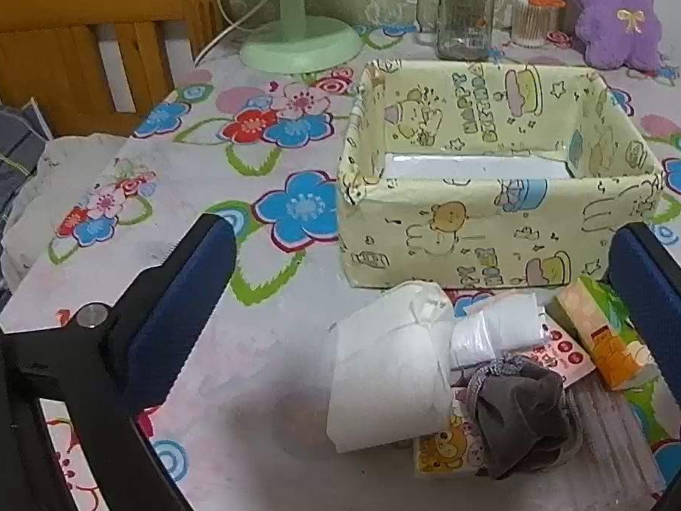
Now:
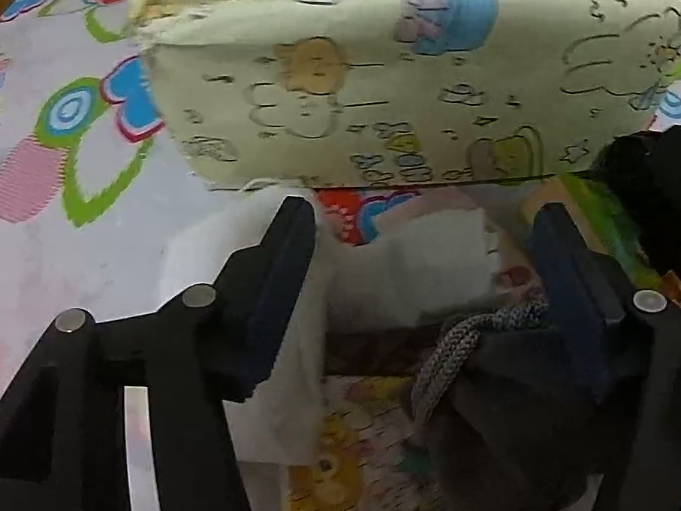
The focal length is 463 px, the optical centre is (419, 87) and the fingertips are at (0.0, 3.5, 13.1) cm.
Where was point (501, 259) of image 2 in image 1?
[546, 322]
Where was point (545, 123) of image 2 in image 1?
[572, 249]
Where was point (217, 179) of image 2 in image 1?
[362, 280]
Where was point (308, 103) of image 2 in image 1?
[440, 236]
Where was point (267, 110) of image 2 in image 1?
[416, 239]
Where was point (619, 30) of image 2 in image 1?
[615, 195]
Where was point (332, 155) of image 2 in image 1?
[446, 267]
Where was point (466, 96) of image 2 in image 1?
[528, 233]
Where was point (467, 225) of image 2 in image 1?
[530, 306]
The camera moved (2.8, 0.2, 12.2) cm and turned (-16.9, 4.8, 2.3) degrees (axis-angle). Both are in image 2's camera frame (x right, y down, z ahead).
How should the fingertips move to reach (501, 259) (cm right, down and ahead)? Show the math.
Match in image 1: (546, 322)
Lens distortion: too large to triangulate
Depth: about 13.1 cm
Right of the camera: about 2.4 cm
Down from the camera: about 5.2 cm
Offset = (right, down, depth) - fingertips = (2.4, 5.2, 13.1) - (0.0, 3.5, 13.1) = (2.4, 1.7, 0.0) cm
Between the fingers? maybe
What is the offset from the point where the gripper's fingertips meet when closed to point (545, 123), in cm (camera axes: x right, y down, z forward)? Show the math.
Match in image 1: (572, 249)
Lens distortion: too large to triangulate
Depth: about 17.2 cm
Right of the camera = (x - centre x) * depth / focal length = (545 - 419) * 17.2 / 463 = 4.7 cm
Down from the camera = (y - centre y) * depth / focal length = (123 - 87) * 17.2 / 463 = 1.3 cm
Offset = (right, down, depth) - fingertips = (4.7, 1.3, 17.2) - (0.0, 3.5, 13.1) = (4.7, -2.2, 4.1) cm
Between the fingers? no
